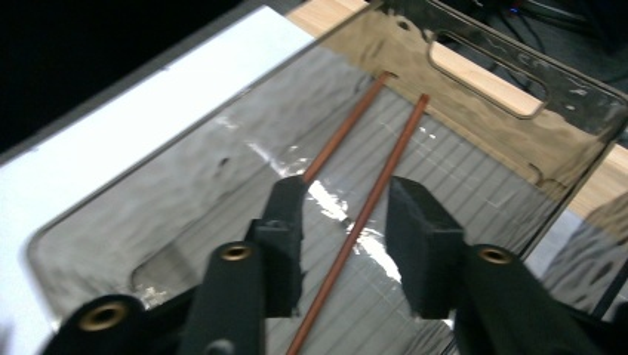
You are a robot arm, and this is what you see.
need distance the point at (348,207) to the point at (368,243)
Use millimeters. Number only.
=> 28
need distance the point at (585,227) to the point at (219,272)
Use millimeters. Number only.
=> 228
need distance the point at (88,37) to the point at (400,40)
Use millimeters. Number only.
=> 271
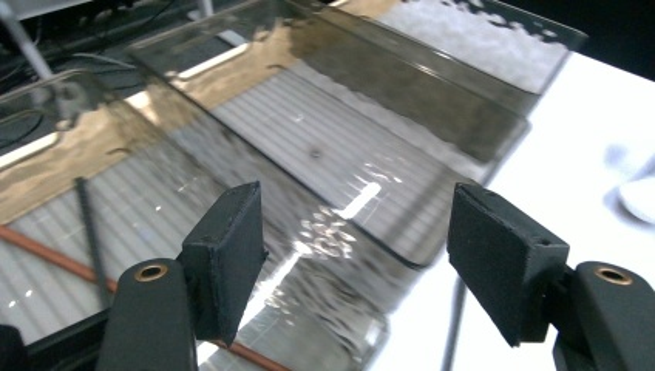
need distance the point at (192,113) to the point at (113,173)
Use millimeters. Number only.
=> 98
need distance the point at (71,48) to the point at (357,180)
Use millimeters. Number only.
=> 1761
need distance the point at (23,265) to the point at (183,17)
Use millimeters. Number only.
=> 1826
